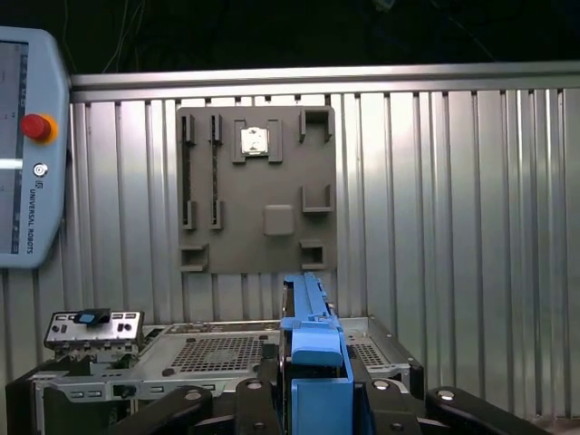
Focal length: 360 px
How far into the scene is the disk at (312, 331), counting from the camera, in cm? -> Maybe 13.5 centimeters.
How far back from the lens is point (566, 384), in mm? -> Its depth is about 491 millimeters.
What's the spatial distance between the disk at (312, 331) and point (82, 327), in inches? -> Close to 12.0 inches.
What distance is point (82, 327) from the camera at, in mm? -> It's roughly 345 millimeters from the lens.
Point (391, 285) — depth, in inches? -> It's about 19.1 inches away.
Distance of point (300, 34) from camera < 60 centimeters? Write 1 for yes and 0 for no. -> 0
